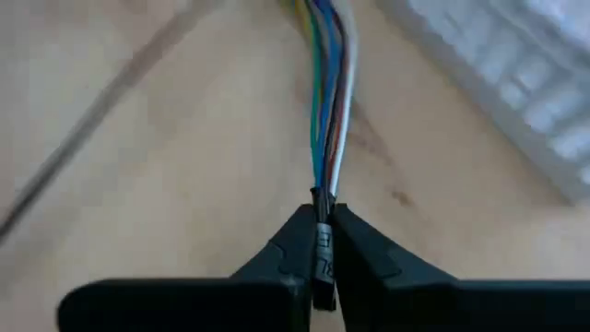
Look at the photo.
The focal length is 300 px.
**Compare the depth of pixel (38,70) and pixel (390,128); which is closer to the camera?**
pixel (390,128)

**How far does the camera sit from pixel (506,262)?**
110 millimeters

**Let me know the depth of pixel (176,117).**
143 millimeters

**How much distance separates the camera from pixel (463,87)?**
144 millimeters

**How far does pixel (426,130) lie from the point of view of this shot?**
135 millimeters

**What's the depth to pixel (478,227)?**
116 millimeters

